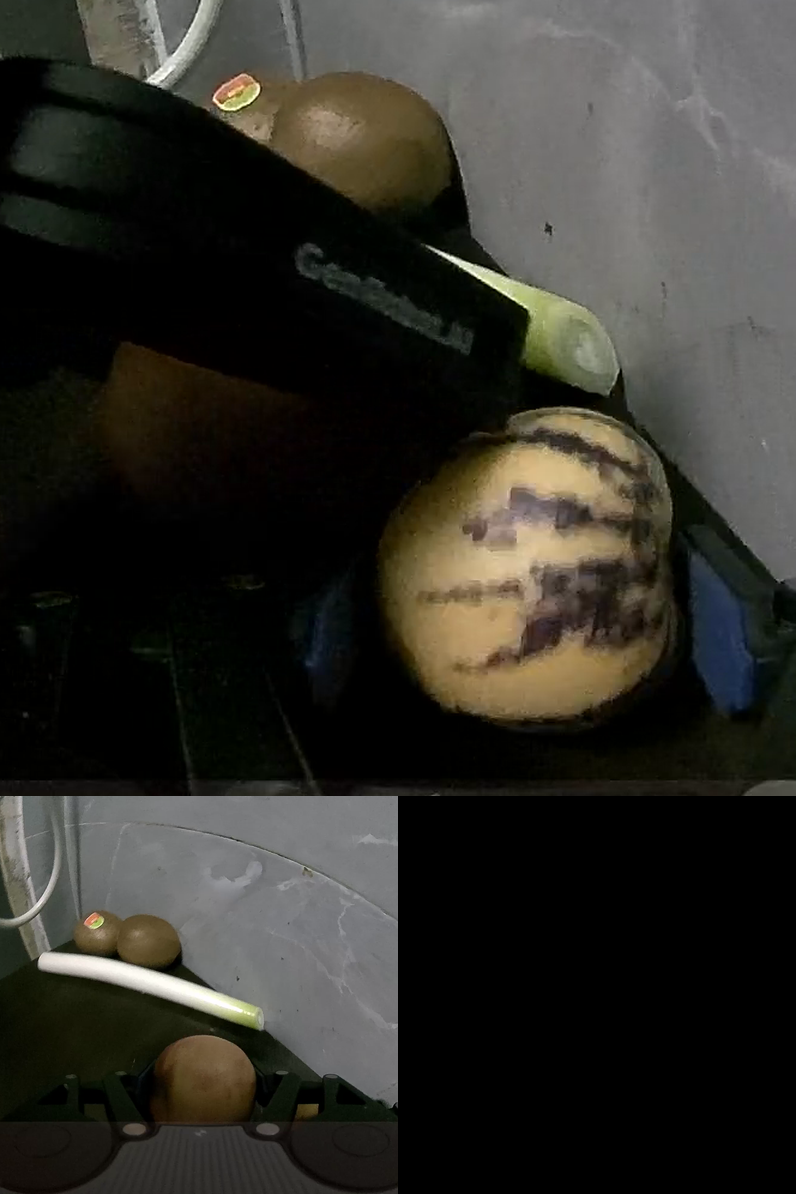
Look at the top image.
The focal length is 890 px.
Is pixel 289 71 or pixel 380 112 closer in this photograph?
pixel 380 112

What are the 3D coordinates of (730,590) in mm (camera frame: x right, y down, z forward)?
(40, 24, 104)

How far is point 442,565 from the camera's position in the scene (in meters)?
0.122

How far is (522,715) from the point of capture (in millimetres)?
119

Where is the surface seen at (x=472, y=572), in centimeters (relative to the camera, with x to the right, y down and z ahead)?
(1.0, 2.3, 11.9)

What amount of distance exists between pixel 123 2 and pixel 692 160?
0.551m

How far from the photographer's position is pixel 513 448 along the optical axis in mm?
127

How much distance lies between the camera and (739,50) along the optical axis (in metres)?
0.131

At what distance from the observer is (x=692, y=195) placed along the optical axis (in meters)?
0.161

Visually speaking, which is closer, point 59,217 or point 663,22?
point 59,217

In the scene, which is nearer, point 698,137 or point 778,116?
point 778,116

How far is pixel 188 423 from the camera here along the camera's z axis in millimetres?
165

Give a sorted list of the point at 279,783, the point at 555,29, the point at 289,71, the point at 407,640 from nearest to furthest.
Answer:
the point at 279,783 < the point at 407,640 < the point at 555,29 < the point at 289,71

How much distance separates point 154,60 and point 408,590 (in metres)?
0.588

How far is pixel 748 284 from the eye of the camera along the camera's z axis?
0.500ft

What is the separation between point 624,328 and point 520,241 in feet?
0.209

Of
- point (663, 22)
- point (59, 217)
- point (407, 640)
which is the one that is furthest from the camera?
point (663, 22)

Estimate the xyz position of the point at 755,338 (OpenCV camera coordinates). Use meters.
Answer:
(0.065, -0.010, 0.155)

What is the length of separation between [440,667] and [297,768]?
0.056 m

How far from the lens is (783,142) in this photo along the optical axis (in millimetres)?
128

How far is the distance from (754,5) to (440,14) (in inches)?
6.63

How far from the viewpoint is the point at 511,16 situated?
21.9cm

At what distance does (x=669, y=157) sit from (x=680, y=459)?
0.243ft
